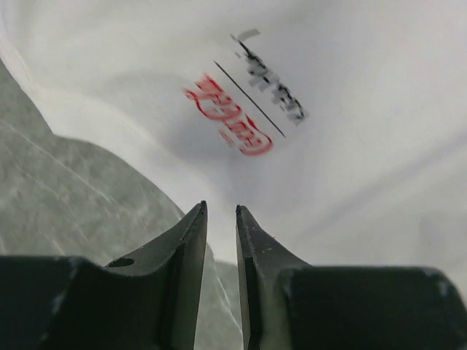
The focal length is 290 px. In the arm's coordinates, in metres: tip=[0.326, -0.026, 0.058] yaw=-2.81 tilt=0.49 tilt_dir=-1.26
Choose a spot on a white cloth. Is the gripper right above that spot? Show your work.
White cloth: pixel (360, 184)
Spot straight below the gripper: (223, 175)
Error right in the picture ≈ 0.097 m
Error up in the picture ≈ -0.008 m
Picture right, in the arm's axes = (cos(yaw), sin(yaw)) = (cos(-2.81), sin(-2.81)) = (-0.946, -0.326)
Picture up, in the arm's axes = (-sin(yaw), cos(yaw)) = (0.326, -0.946)
Move = error right · picture right + error up · picture up = 0.097 · (-0.946, -0.326) + (-0.008) · (0.326, -0.946) = (-0.094, -0.024) m
Target = tip + move = (0.326, -0.026) + (-0.094, -0.024) = (0.232, -0.050) m
Distance to move = √((-0.094)² + (-0.024)²) = 0.097 m
Lined up (within 0.02 m)? 0.097 ≥ 0.02, so no
